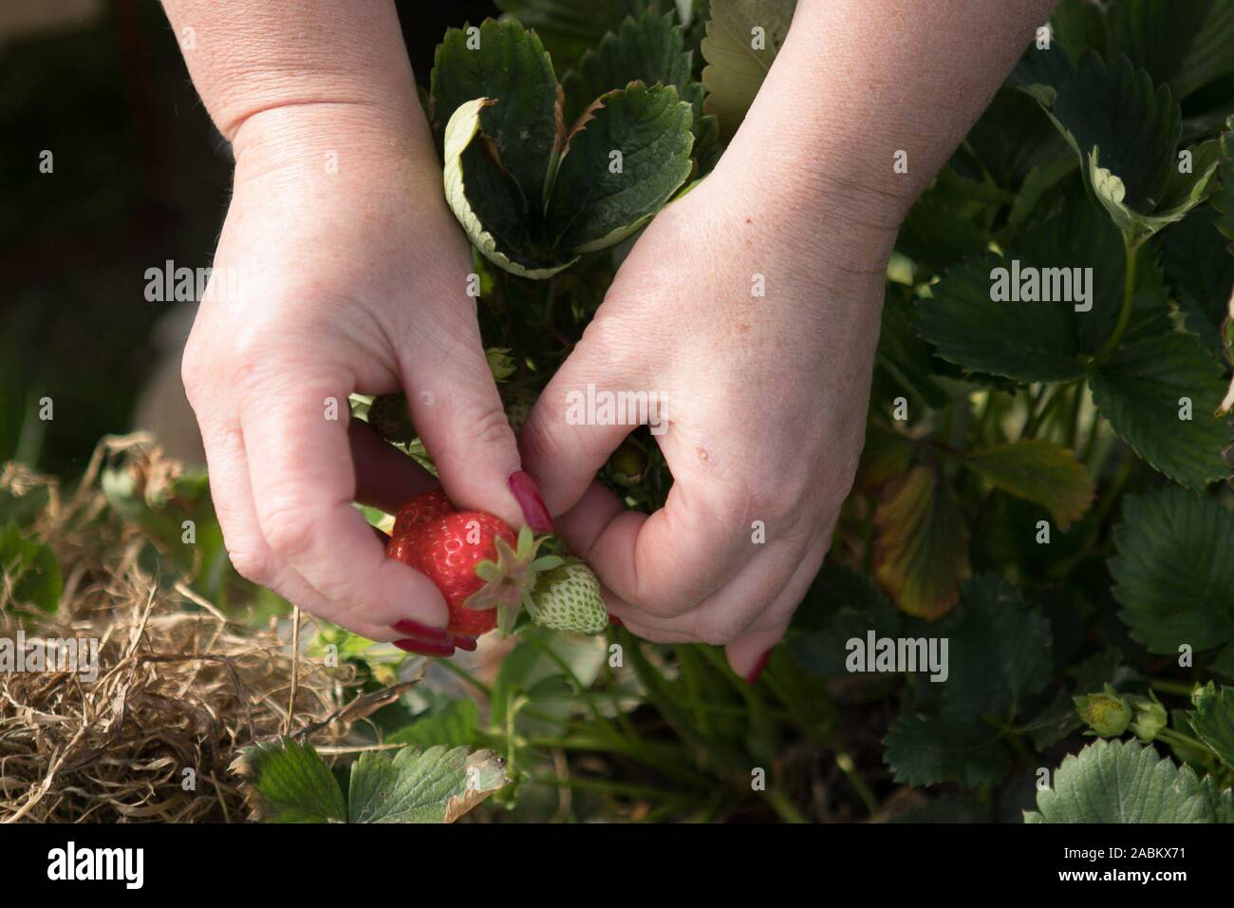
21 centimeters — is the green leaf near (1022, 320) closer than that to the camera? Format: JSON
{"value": false}
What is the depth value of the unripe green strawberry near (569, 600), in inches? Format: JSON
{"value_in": 17.7}
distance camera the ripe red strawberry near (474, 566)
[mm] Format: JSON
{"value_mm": 433}
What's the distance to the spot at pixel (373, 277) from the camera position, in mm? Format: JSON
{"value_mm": 423}
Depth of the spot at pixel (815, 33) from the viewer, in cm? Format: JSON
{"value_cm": 42.9}
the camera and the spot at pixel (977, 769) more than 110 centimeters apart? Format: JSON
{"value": false}
